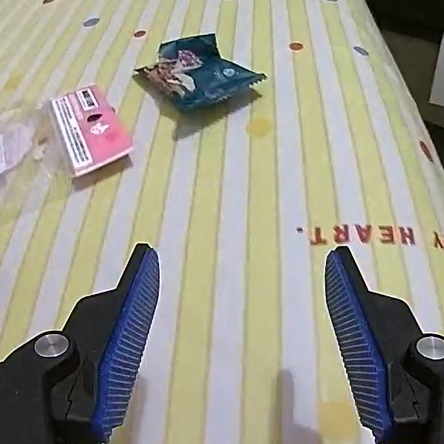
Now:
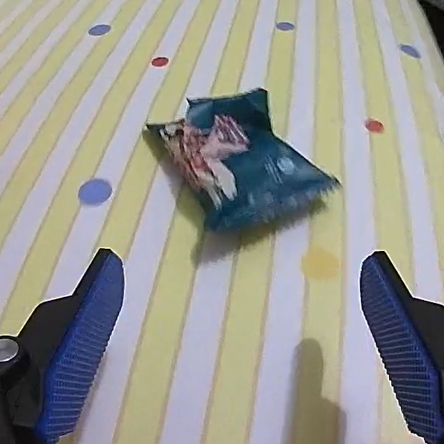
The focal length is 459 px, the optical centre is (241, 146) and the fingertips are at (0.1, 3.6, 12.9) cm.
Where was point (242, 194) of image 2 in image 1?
[199, 88]
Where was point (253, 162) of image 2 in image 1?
[206, 72]
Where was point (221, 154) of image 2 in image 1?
[184, 71]
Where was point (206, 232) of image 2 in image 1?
[181, 122]
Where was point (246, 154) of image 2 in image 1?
[200, 68]
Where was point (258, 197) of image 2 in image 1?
[211, 91]
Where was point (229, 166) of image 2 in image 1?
[189, 74]
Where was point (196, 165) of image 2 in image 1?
[168, 78]
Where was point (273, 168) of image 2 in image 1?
[220, 74]
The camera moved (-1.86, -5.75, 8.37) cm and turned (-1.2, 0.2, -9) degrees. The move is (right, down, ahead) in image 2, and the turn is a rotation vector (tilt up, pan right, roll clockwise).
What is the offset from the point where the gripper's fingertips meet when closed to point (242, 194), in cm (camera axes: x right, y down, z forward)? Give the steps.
Match in image 1: (199, 88)
Lens distortion: small
Corrected for the turn = (199, 88) rotated by (1.2, -0.2, 9) degrees = (208, 72)
Disparity in y = 72 − 194 = -122 px
Pixels from centre = 72 − 146 = -74 px
Depth = (focal length × move down − pixels from centre × move ahead) / disparity = (459 × (-5.75) − (-74) × 8.37) / (-122) = (-2639.25 − (-619.38)) / (-122) = -2019.87 / (-122) = 16.6 cm
Right of the camera = (x − centre x) × depth / focal length = (242 − 241) × 16.6 / 459 = 0.0 cm
Down from the camera = (y − centre y) × depth / focal length = (194 − 146) × 16.6 / 459 = 1.7 cm
Offset = (right, down, depth) − fingertips = (0.0, 1.7, 16.6) − (0.1, 3.6, 12.9) = (-0.1, -1.9, 3.7) cm
Would closing now pinch that exact spot? no
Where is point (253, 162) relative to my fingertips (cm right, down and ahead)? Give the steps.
Match in image 1: (206, 72)
Lens distortion: small
Corrected for the turn = (206, 72) rotated by (1.2, -0.2, 9) degrees = (217, 57)
Disparity in y = 57 − 162 = -105 px
Pixels from centre = 57 − 146 = -89 px
Depth = (focal length × move down − pixels from centre × move ahead) / disparity = (459 × (-5.75) − (-89) × 8.37) / (-105) = (-2639.25 − (-744.93)) / (-105) = -1894.32 / (-105) = 18.0 cm
Right of the camera = (x − centre x) × depth / focal length = (253 − 241) × 18.0 / 459 = 0.5 cm
Down from the camera = (y − centre y) × depth / focal length = (162 − 146) × 18.0 / 459 = 0.6 cm
Offset = (right, down, depth) − fingertips = (0.5, 0.6, 18.0) − (0.1, 3.6, 12.9) = (0.4, -3.0, 5.1) cm
Would closing now pinch that exact spot? no
